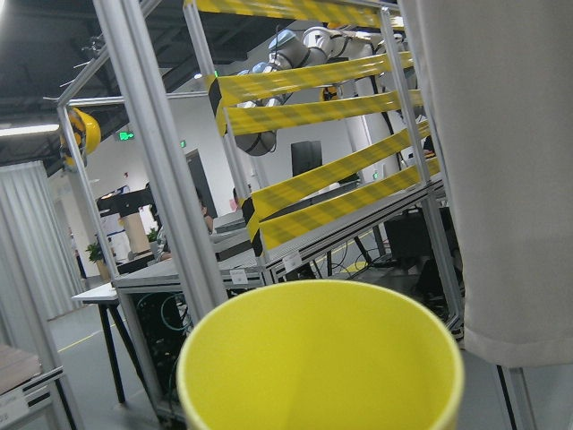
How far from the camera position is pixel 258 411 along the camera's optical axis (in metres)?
0.146

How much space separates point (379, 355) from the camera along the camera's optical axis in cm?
14.7

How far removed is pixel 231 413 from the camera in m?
0.136

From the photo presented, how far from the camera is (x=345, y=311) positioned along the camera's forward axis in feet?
0.503

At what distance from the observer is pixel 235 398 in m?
0.139

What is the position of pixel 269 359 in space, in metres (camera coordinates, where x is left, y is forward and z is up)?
(0.006, 0.151, -0.052)

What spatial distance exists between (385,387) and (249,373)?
0.048 meters

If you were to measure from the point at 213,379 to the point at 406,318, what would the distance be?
0.218 ft

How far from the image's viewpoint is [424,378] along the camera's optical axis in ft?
0.437

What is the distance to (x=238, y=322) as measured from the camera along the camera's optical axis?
14.6 centimetres

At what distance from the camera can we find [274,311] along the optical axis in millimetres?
153

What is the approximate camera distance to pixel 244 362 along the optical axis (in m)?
0.146

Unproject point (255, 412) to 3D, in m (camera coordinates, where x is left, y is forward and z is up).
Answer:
(0.011, 0.145, -0.068)

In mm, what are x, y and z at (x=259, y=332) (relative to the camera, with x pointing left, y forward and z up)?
(10, 150, -42)
